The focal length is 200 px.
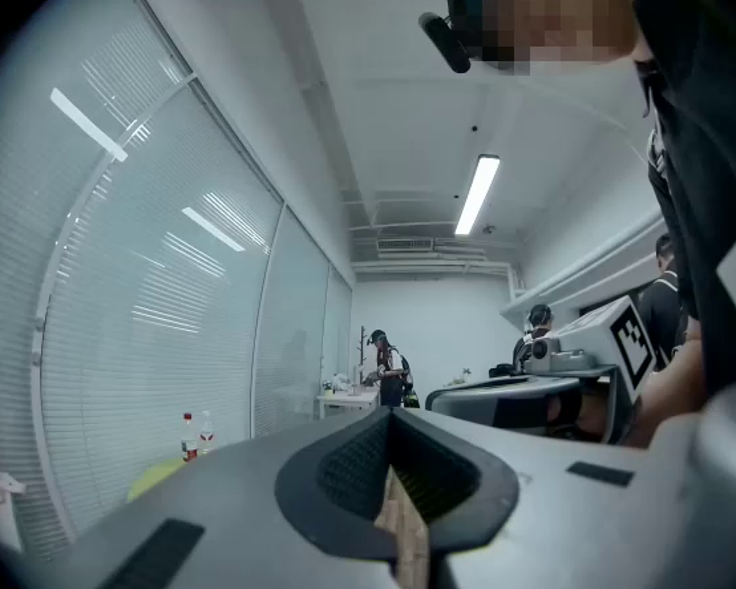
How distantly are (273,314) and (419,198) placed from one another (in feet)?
7.407

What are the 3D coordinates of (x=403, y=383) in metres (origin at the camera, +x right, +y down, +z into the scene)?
(0.411, 1.069, 2.229)

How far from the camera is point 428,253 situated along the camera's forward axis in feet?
9.679

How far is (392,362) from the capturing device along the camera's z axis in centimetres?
225.3

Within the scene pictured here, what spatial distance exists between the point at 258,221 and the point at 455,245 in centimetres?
272.5

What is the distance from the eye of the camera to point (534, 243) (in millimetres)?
2414

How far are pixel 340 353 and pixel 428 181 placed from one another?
2.486 metres

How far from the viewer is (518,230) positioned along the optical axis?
259.9cm

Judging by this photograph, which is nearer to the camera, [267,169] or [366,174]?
[267,169]

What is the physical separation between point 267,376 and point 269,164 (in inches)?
59.70

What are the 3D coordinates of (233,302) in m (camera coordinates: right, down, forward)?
(-0.778, 0.037, 1.055)

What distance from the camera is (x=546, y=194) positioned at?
191.5cm

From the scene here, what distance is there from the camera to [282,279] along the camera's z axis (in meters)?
1.508

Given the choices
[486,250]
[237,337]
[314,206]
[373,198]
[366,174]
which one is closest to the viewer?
[237,337]

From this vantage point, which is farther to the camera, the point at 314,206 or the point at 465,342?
the point at 465,342

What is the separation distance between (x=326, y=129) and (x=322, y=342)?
2.323m

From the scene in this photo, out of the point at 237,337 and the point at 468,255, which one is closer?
the point at 237,337

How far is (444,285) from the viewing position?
3223mm

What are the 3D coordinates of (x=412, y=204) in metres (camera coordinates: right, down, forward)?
(0.593, -1.253, 2.600)

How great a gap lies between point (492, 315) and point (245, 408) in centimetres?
339.6

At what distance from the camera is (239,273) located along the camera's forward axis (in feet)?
3.638

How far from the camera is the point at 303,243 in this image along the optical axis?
5.938 ft

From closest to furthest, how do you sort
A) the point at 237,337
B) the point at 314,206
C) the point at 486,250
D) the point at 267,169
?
the point at 237,337 → the point at 267,169 → the point at 314,206 → the point at 486,250
